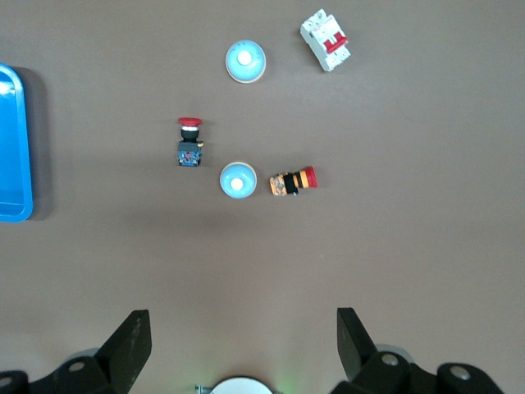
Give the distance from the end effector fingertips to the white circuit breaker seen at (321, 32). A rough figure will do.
About 0.42 metres straight-line.
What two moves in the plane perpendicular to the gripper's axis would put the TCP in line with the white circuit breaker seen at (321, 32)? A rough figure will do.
Move the gripper 0.09 metres right and 0.26 metres up.
